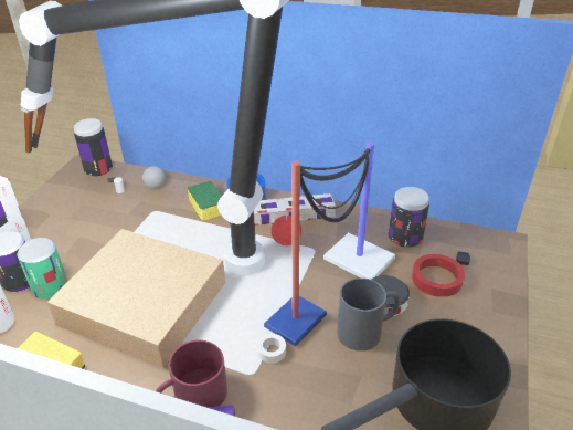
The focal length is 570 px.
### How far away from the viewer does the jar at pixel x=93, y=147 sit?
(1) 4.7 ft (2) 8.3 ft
1

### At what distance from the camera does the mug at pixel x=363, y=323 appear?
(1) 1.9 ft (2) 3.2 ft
2

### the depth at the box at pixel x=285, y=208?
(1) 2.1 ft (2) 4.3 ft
2

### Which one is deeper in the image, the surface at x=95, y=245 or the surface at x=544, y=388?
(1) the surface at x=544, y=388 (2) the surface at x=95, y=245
1

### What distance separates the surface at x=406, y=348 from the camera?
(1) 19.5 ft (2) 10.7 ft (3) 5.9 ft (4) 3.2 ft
4

